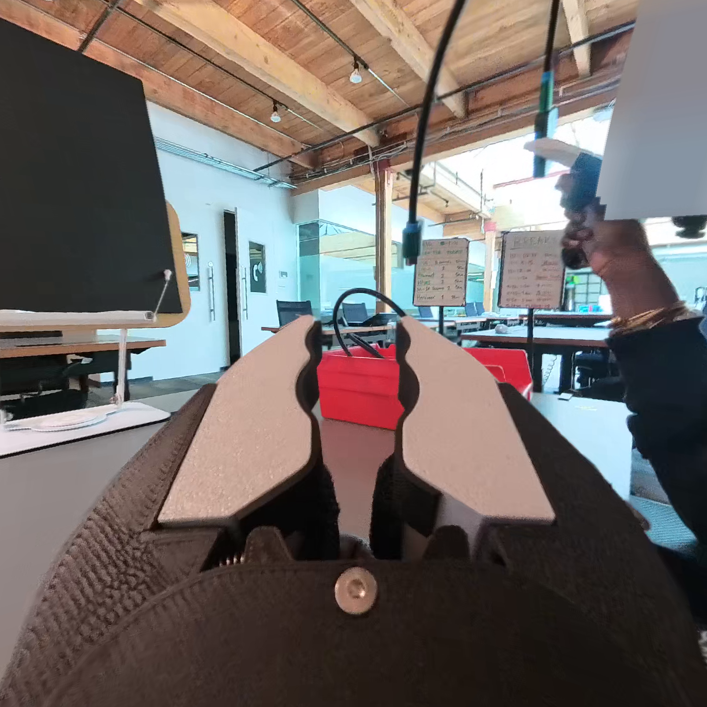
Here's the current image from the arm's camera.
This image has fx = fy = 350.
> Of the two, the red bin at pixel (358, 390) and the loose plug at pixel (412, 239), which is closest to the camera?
loose plug
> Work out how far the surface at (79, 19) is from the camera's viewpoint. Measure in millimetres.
3132
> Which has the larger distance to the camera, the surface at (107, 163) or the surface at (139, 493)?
surface at (107, 163)
